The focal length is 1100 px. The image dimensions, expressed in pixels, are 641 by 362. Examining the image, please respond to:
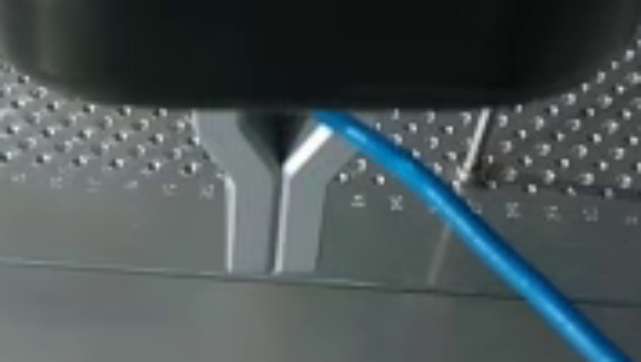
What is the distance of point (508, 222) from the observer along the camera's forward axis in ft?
1.91

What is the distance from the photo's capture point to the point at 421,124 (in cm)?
62.4

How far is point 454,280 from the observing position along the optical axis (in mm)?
554

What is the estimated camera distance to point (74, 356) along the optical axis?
1.636ft

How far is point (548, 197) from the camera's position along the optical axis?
0.60 metres

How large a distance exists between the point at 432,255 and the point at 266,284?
0.09 metres

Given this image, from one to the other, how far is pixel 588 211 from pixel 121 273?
245mm

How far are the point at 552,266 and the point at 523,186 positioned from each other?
53 mm

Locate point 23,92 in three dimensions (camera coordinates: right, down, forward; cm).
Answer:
(-16.7, -5.0, 60.7)

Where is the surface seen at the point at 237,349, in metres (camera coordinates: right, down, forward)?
(-0.039, 0.079, 0.512)

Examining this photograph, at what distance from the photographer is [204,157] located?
591 millimetres

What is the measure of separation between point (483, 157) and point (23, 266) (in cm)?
25.2

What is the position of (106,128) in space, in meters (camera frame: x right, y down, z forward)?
(-0.117, -0.029, 0.597)

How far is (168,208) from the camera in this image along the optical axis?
1.848 ft

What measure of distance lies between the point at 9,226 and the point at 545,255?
271 mm

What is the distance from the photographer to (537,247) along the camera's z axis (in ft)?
1.88

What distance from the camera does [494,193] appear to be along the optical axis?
59.4 cm

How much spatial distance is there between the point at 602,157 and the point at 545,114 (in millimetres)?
41
